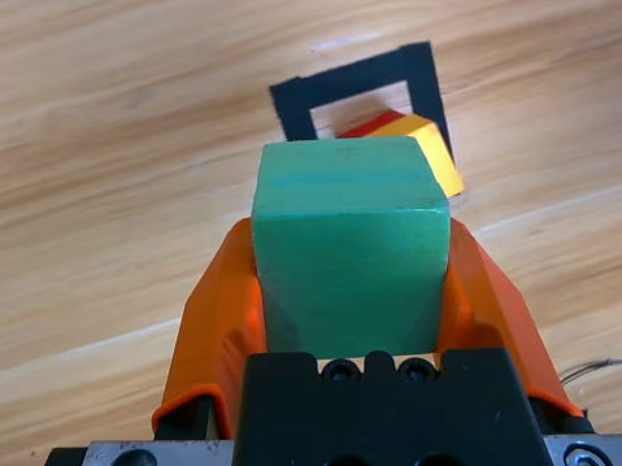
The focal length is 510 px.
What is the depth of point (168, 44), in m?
0.300
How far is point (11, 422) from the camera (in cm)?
35.7
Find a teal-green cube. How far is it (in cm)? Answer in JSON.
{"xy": [349, 214], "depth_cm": 10.8}
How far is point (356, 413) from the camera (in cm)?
7.1
